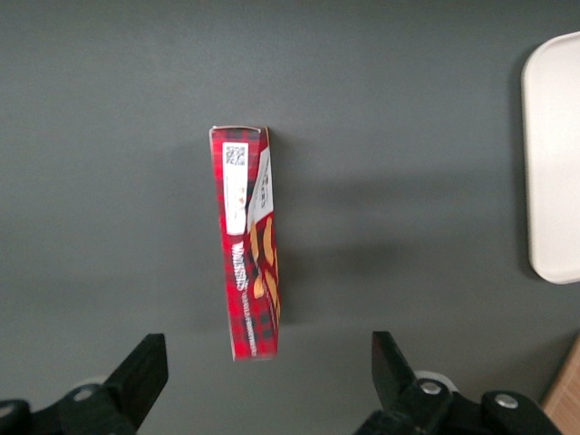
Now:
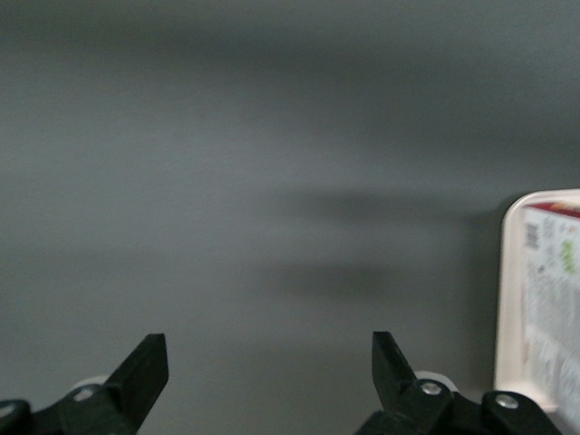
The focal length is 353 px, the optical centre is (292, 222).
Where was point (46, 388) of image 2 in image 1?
[79, 324]
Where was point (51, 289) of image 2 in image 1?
[64, 222]
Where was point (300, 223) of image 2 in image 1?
[305, 113]
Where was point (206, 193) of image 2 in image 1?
[202, 95]
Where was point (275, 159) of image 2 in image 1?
[268, 45]
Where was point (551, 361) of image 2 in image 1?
out of view
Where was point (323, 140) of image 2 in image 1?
[317, 17]
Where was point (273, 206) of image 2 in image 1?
[274, 98]
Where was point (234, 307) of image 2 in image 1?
hidden
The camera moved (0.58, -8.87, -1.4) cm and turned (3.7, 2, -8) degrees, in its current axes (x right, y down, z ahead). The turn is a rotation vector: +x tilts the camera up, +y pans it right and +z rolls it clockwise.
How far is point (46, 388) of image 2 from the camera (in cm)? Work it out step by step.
In image 1: (79, 324)
Lens distortion: small
Without the rotation = (79, 324) rotated by (-3.7, -2, 8) degrees = (43, 319)
Parallax in y = 319 - 388 = -69 px
Pixels from centre = 319 - 222 = 97 px
Depth = (focal length × move down - pixels from centre × move ahead) / parallax = (353 × (-8.87) - 97 × (-1.4)) / (-69) = (-3131.11 - (-135.8)) / (-69) = -2995.31 / (-69) = 43.4 cm
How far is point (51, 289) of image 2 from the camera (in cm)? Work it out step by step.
In image 1: (64, 222)
Lens distortion: small
Without the rotation = (64, 222) rotated by (-3.7, -2, 8) degrees = (47, 212)
Parallax in y = 212 - 289 = -77 px
Pixels from centre = 212 - 222 = -10 px
Depth = (focal length × move down - pixels from centre × move ahead) / parallax = (353 × (-8.87) - (-10) × (-1.4)) / (-77) = (-3131.11 - 14) / (-77) = -3145.11 / (-77) = 40.8 cm
